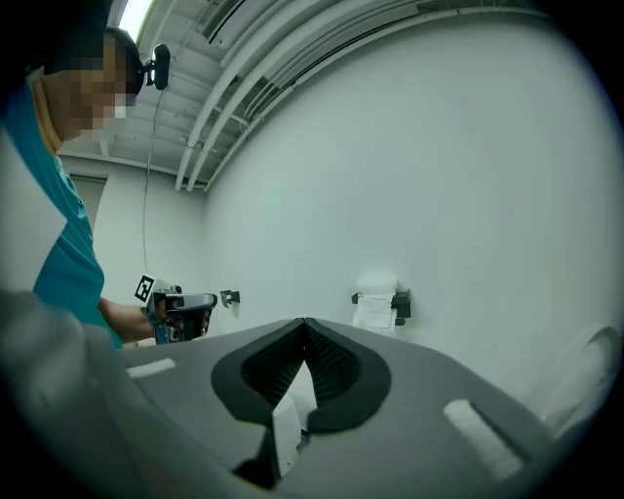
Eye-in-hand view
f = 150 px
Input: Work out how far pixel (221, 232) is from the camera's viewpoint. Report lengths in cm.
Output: Looks like 137.4 centimeters.
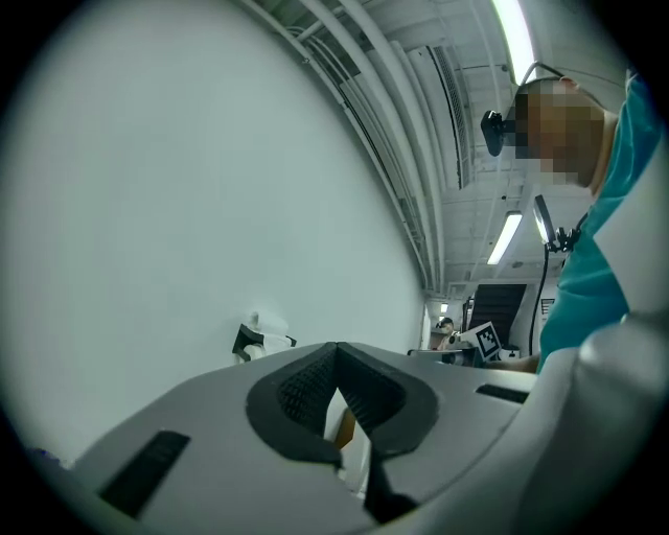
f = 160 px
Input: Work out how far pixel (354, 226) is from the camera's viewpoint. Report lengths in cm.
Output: Looks like 98.2 centimeters.
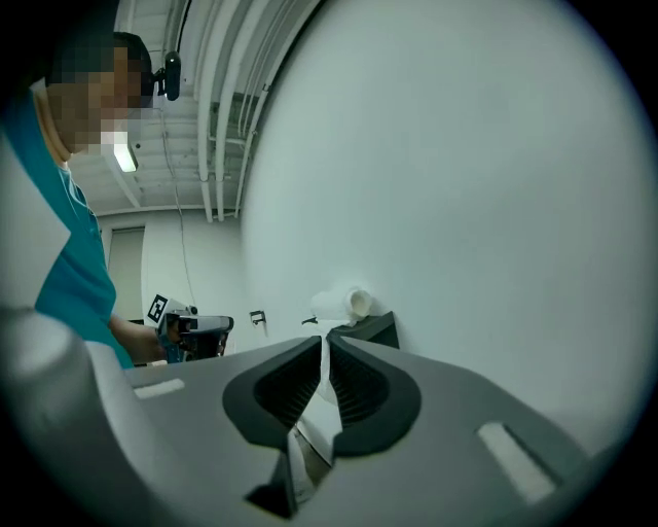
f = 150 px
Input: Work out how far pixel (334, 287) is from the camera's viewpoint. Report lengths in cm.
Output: Looks like 36.8 centimeters.
